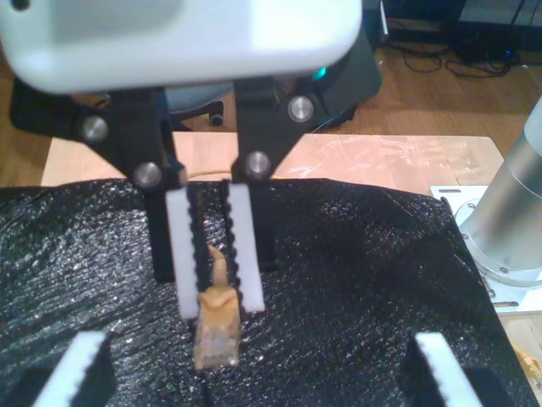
(1) The point at <364, 375> and the point at <444, 108>: how much farther off is the second one?
a) 1.842 m
b) 3.731 m
c) 15.316 m
d) 7.559 m
Solution: a
(2) For this image, is the camera closer to the point at <300, 345> or not, when compared with the point at <488, 109>?
a) No
b) Yes
Solution: b
(3) Depth estimate for the point at <372, 19>, please.
a) 0.794 m
b) 1.654 m
Solution: b
(4) The point at <384, 242> vs the point at <315, 337>: is the first one nearer the camera?
a) No
b) Yes
Solution: a
(5) How distant is the point at <444, 108> from the point at <300, 345>?
a) 1.031 m
b) 2.043 m
Solution: b
(6) How far from the point at <364, 375> is the point at <315, 337>?
a) 0.026 m
b) 0.048 m
Solution: b
